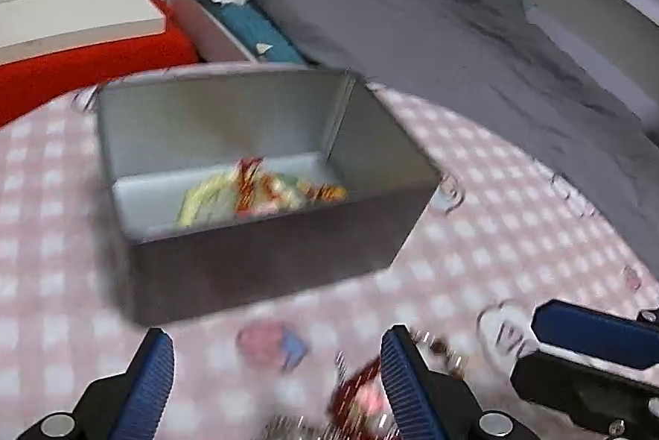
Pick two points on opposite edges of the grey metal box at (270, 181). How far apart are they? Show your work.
Physical size ~ 11.4 cm
Endpoints: (252, 66), (288, 294)
Apparent size = sqrt((288 - 252)**2 + (294 - 66)**2) = 231 px
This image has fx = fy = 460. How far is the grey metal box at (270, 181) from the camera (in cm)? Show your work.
Depth = focal length * physical size / apparent size = 460 * 11.4 / 231 = 22.7 cm
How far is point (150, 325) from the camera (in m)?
0.194
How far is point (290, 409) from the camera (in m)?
0.184
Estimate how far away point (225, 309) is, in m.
0.206
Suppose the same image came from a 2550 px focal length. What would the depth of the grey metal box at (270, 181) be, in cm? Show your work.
Depth = focal length * physical size / apparent size = 2550 * 11.4 / 231 = 125.8 cm
